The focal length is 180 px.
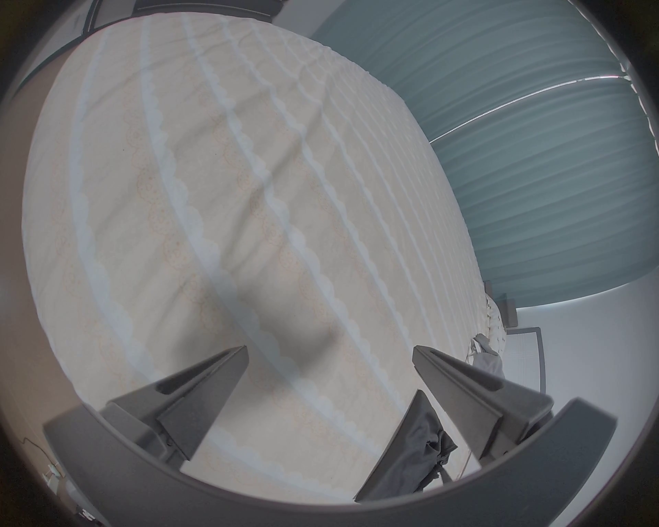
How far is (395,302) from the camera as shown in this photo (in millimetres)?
246

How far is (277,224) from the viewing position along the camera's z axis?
0.154 meters

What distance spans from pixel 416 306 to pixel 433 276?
0.410 feet

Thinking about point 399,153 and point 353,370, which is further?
point 399,153

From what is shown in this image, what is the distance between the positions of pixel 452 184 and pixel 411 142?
37.99 inches

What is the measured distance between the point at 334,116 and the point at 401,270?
284 millimetres

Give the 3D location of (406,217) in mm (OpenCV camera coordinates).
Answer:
(151, -91, 327)

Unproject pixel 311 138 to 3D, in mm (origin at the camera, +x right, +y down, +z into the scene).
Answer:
(-23, -162, 201)

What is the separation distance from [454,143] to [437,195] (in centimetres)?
95.9

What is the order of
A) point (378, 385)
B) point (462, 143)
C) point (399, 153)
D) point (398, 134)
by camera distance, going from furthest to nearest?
point (462, 143) → point (398, 134) → point (399, 153) → point (378, 385)

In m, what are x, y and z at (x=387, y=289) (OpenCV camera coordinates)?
(0.081, 0.035, 0.239)

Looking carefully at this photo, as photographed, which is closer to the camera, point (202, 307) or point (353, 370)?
point (202, 307)

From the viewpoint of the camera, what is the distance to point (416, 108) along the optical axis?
101.6 cm

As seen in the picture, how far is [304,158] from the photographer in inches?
7.43

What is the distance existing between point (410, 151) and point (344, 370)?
62.4cm

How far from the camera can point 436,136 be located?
1.054 meters

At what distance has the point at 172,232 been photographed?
0.096 meters

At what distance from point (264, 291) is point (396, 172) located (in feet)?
1.214

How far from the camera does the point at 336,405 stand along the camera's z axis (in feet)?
0.495

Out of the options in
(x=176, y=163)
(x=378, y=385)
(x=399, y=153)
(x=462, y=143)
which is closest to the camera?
(x=176, y=163)

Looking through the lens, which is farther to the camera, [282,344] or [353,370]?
[353,370]

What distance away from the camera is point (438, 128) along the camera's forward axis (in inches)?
39.68

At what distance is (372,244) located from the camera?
0.776ft
